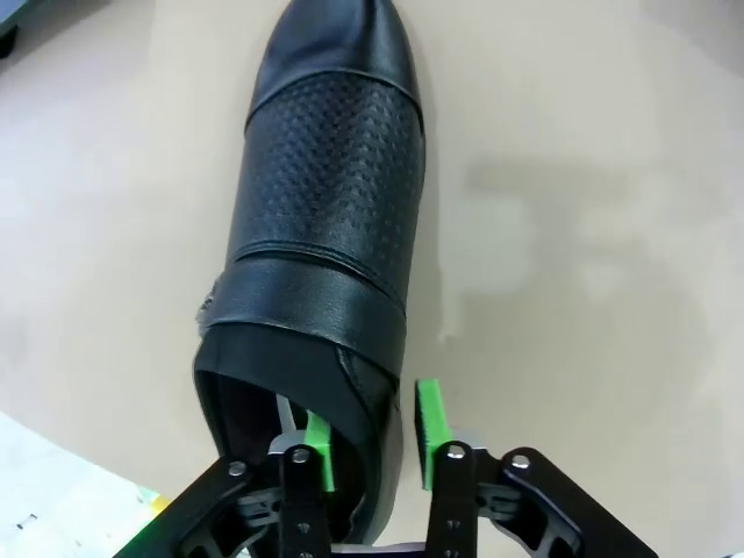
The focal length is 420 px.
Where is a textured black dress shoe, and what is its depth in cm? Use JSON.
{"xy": [303, 319], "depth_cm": 11.2}
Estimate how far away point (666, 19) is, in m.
0.138
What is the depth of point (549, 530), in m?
0.079
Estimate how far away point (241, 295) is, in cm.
11.7
